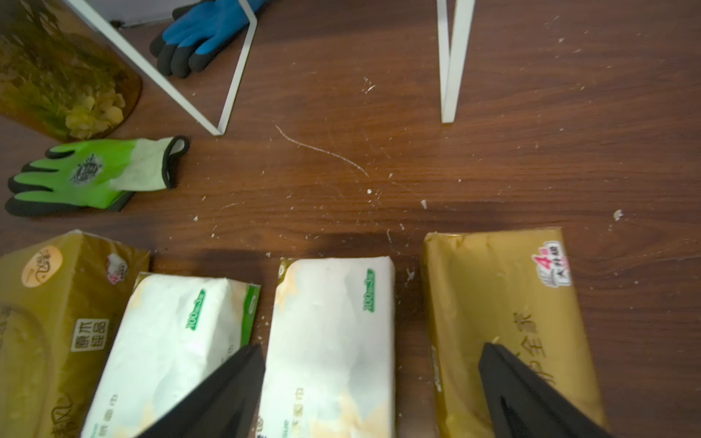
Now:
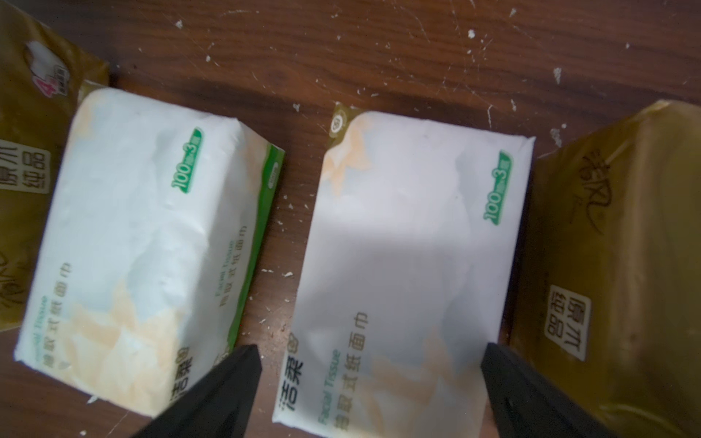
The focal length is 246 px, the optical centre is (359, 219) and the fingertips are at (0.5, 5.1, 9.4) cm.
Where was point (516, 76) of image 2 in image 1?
[400, 209]
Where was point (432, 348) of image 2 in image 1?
[344, 404]
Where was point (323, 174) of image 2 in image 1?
[275, 301]
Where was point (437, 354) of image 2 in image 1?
[348, 408]
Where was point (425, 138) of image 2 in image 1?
[327, 269]
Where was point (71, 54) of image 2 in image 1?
[129, 253]
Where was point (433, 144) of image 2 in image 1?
[331, 272]
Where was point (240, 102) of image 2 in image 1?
[232, 258]
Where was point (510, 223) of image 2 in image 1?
[382, 309]
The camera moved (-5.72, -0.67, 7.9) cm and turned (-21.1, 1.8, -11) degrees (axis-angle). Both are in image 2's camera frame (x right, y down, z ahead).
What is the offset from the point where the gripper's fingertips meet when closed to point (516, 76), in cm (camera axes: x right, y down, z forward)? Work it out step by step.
In image 1: (400, 209)
Lens distortion: small
With the camera's turn undone = (400, 209) rotated by (21.1, -1.8, 11) degrees = (406, 122)
Parallax in x = 406 - 516 = -110 px
Pixels from centre = 406 - 359 = 47 px
Depth = (focal length * move right - pixels from centre * move ahead) / parallax = (246 * (-5.72) - 47 * 7.9) / (-110) = (-1407.12 - 371.3) / (-110) = -1778.42 / (-110) = 16.2 cm
Right of the camera: about 10.3 cm
Down from the camera: about -8.8 cm
From the fingertips = (right, down, depth) - fingertips = (10.3, -8.8, 16.2) - (0.5, 5.1, 9.4) = (9.8, -13.9, 6.8) cm
Would the fingertips close on that exact spot? no
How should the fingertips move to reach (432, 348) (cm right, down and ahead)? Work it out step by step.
In image 1: (344, 404)
Lens distortion: small
With the camera's turn undone = (344, 404) rotated by (21.1, -1.8, 11) degrees = (318, 284)
Parallax in x = 318 - 432 = -114 px
Pixels from centre = 318 - 359 = -41 px
Depth = (focal length * move right - pixels from centre * move ahead) / parallax = (246 * (-5.72) - (-41) * 7.9) / (-114) = (-1407.12 - (-323.9)) / (-114) = -1083.22 / (-114) = 9.5 cm
Right of the camera: about 2.8 cm
Down from the camera: about 4.7 cm
From the fingertips = (right, down, depth) - fingertips = (2.8, 4.7, 9.5) - (0.5, 5.1, 9.4) = (2.3, -0.4, 0.1) cm
Would the fingertips close on that exact spot? maybe
